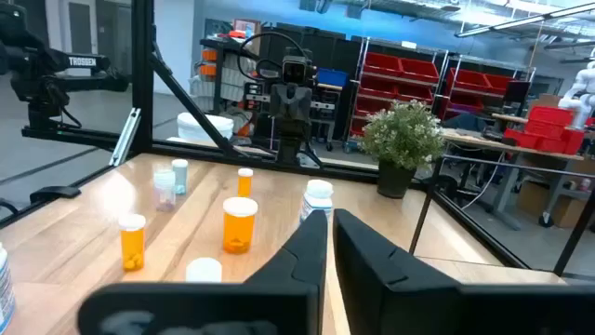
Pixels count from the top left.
In a horizontally flipped copy of this photo, which side of the white cap near (203, 269) would the white bottle near (319, 190) be on: right or left?
Left.

If this photo were mirrored horizontally, would the white bottle near (319, 190) appear to the right or left of the white cap near (203, 269)?
Left.

Tearing strips off a print of this image starting at its top, which of the white cap near (203, 269) or the white bottle near (319, 190) is torn away first?
The white bottle.

Pushed sideways the short way to the frame's border, which border does the small orange bottle near (133, 221) hit, left or right?
Left.

Were the photo printed and hung upside down on a wall, which of the white cap near (203, 269) or the white bottle near (319, 190) would be seen nearer the floor?
The white bottle.

